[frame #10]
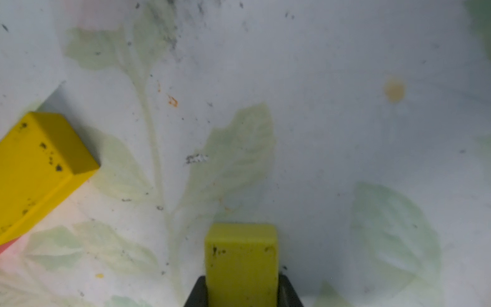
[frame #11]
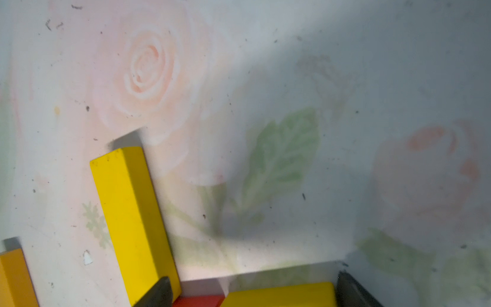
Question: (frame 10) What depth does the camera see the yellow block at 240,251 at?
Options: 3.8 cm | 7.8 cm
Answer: 7.8 cm

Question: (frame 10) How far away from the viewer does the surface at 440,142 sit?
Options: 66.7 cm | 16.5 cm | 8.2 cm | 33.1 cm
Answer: 8.2 cm

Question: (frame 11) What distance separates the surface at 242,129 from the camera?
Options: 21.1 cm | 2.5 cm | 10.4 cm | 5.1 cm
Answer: 10.4 cm

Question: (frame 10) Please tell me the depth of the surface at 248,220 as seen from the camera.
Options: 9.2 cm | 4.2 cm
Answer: 9.2 cm

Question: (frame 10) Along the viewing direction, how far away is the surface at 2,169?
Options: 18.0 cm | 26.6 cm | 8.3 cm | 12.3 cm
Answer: 8.3 cm

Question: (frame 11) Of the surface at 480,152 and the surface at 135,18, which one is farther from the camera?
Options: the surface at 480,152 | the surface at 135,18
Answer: the surface at 135,18

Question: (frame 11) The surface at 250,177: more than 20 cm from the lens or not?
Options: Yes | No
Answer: No

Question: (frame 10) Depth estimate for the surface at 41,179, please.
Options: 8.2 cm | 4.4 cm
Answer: 8.2 cm

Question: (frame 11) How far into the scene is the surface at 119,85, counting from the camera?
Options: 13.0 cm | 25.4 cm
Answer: 13.0 cm

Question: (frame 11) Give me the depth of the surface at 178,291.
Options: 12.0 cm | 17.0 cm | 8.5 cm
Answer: 12.0 cm

